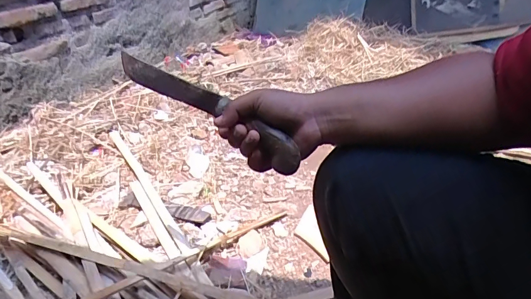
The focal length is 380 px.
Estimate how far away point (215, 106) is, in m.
0.504
